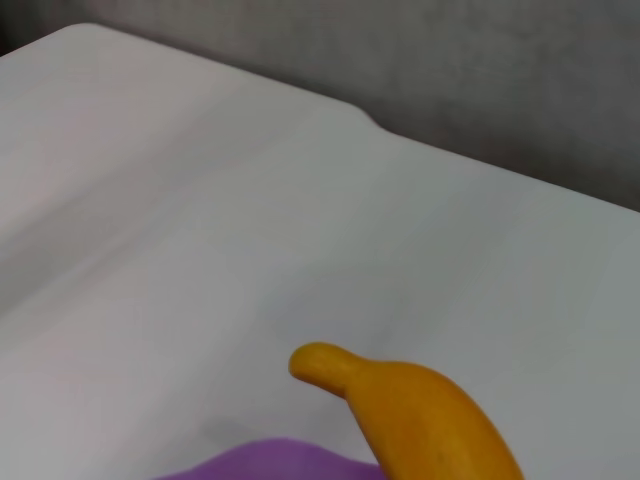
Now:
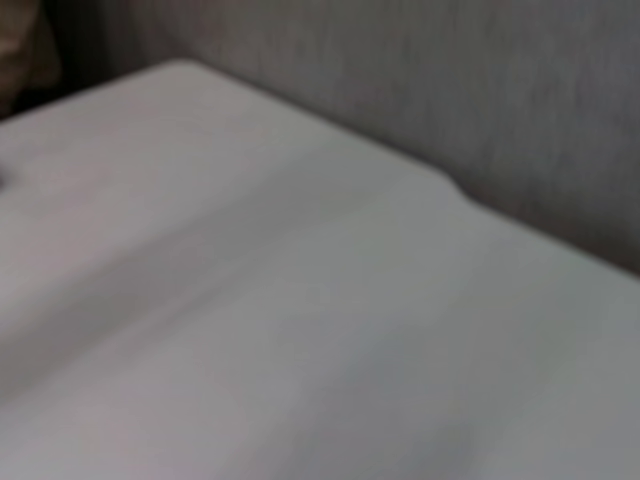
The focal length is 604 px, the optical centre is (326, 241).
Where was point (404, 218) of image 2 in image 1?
[317, 157]
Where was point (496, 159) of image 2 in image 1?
[402, 86]
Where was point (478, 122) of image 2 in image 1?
[380, 51]
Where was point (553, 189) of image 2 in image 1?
[459, 109]
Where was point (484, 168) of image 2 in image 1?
[392, 97]
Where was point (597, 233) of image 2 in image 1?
[505, 148]
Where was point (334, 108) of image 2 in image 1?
[240, 54]
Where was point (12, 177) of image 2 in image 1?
out of view
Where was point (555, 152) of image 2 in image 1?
[456, 71]
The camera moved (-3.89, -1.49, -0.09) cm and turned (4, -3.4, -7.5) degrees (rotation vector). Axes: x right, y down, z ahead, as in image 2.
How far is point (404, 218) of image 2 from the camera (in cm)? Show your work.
In image 1: (317, 157)
Lens distortion: small
With the camera's turn undone = (317, 157) rotated by (-4, 3.4, 7.5) degrees = (361, 201)
Shift in x = 361 - 404 = -43 px
Pixels from centre = 361 - 326 = 35 px
Depth = (focal length * move right - pixels from centre * move ahead) / shift = (604 * (-3.89) - 35 * (-0.09)) / (-43) = (-2349.56 - (-3.15)) / (-43) = -2346.41 / (-43) = 54.6 cm
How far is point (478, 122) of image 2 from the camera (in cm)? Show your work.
In image 1: (380, 51)
Lens distortion: small
With the camera's turn undone = (380, 51) rotated by (-4, 3.4, 7.5) degrees = (436, 106)
Shift in x = 436 - 478 = -42 px
Pixels from centre = 436 - 326 = 110 px
Depth = (focal length * move right - pixels from centre * move ahead) / shift = (604 * (-3.89) - 110 * (-0.09)) / (-42) = (-2349.56 - (-9.9)) / (-42) = -2339.66 / (-42) = 55.7 cm
